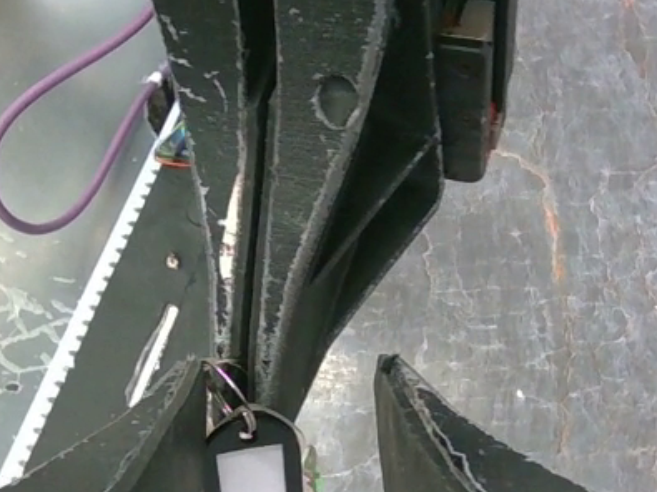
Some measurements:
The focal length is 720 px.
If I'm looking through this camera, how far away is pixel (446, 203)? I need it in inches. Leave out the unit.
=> 19.6
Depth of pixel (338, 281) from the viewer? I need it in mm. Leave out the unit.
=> 170
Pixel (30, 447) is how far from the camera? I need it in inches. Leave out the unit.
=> 17.3
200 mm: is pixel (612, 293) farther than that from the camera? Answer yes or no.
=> yes
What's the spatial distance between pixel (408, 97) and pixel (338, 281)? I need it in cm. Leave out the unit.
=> 4.5
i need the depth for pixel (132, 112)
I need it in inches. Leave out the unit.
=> 20.8
